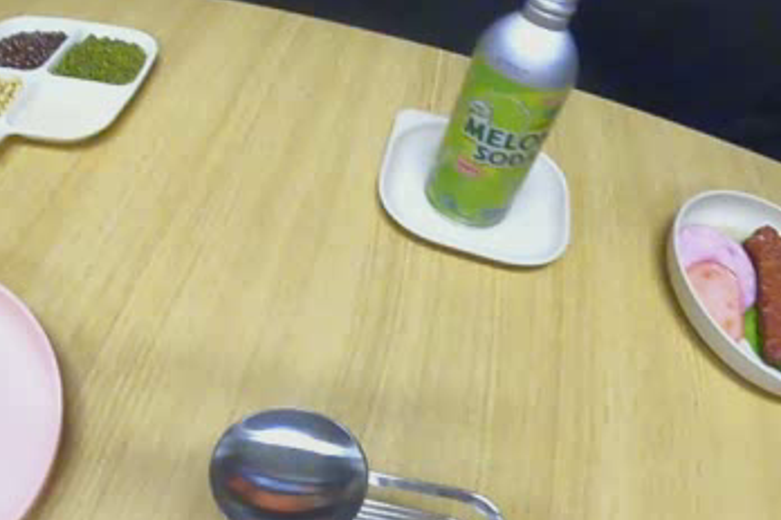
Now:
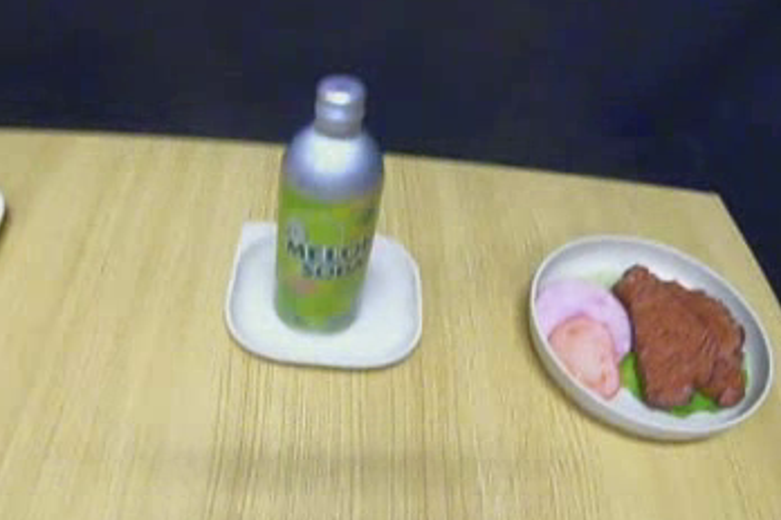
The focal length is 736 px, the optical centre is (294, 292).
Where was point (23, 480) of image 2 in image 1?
[149, 320]
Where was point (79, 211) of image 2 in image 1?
[231, 71]
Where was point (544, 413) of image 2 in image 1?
[670, 345]
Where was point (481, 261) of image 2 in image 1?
[621, 191]
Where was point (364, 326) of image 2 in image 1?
[513, 225]
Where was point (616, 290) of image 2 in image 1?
[746, 245]
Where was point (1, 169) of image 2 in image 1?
[152, 19]
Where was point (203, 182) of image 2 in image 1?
[358, 65]
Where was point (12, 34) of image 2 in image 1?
out of view
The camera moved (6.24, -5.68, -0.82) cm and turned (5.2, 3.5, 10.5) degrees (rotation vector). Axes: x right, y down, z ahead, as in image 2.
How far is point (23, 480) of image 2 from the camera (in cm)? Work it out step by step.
In image 1: (149, 320)
Lens distortion: too large to triangulate
Depth ≈ 40.1 cm
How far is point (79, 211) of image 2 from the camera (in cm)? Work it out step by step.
In image 1: (231, 71)
Lens distortion: too large to triangulate
Depth ≈ 59.1 cm
